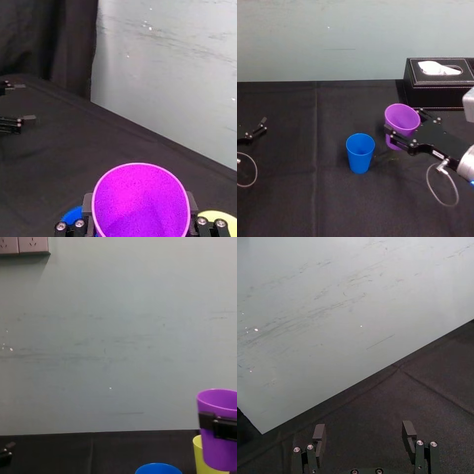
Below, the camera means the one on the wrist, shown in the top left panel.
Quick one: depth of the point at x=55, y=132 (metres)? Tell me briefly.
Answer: From the viewpoint of this photo, the point at x=55, y=132 is 0.584m away.
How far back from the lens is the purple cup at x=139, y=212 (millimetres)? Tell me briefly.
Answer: From where the picture was taken, the purple cup at x=139, y=212 is about 185mm away.
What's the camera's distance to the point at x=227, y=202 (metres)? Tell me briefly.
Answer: Relative to the camera, the point at x=227, y=202 sits at a depth of 0.432m.
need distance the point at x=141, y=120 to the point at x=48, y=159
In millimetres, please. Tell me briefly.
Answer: The Euclidean distance from the point at x=141, y=120 to the point at x=48, y=159 measures 547mm.
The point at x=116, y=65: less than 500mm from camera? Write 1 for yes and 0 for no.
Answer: 0
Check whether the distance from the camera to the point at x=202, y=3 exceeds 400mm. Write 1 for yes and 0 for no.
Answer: 1
